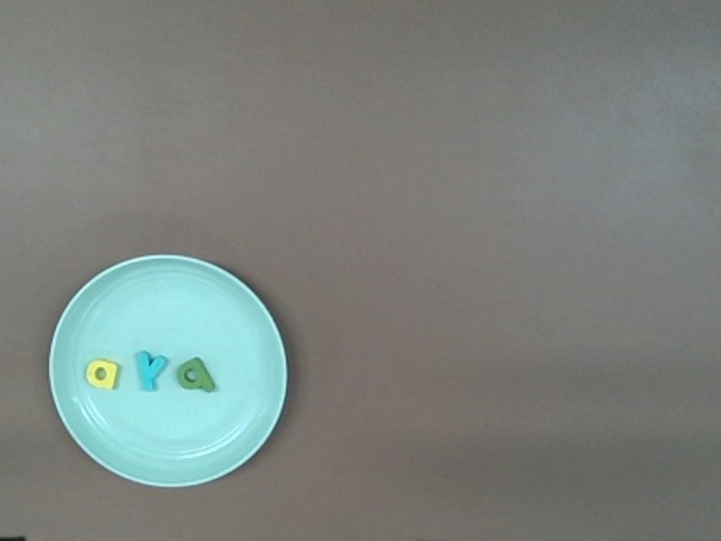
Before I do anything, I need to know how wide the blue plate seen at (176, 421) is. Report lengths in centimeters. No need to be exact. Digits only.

20

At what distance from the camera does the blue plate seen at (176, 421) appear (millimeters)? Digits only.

570

